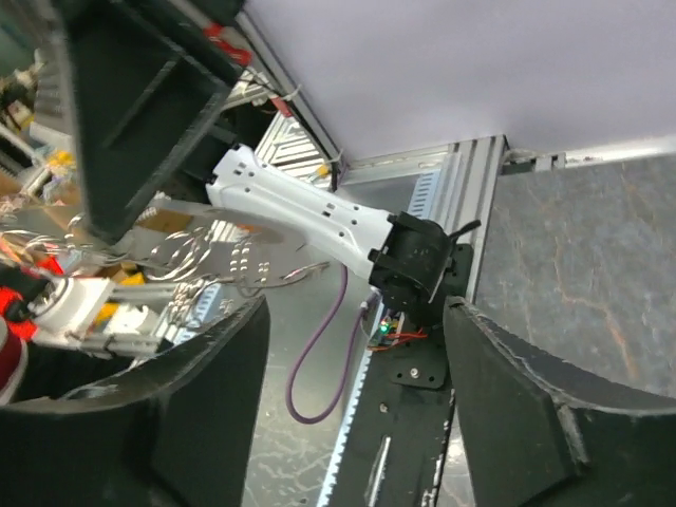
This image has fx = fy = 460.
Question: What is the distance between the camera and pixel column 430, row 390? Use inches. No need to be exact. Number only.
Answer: 20

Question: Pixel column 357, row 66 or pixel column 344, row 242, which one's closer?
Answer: pixel column 344, row 242

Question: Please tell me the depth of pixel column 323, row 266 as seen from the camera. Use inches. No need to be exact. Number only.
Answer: 28

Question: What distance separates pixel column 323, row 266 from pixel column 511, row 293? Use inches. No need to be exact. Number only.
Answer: 12

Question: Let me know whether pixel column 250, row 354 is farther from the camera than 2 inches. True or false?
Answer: true

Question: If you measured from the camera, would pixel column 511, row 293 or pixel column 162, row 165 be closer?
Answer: pixel column 162, row 165

